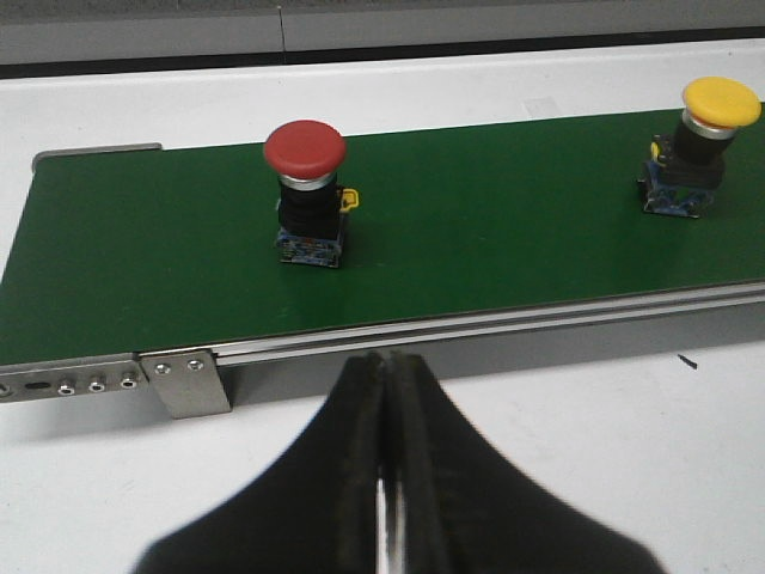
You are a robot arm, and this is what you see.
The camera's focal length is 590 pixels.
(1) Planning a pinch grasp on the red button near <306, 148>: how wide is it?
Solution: Around 1.5 inches, I'd say.
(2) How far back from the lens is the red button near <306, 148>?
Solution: 11.1 inches.
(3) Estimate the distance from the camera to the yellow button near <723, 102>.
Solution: That's 12.1 inches.
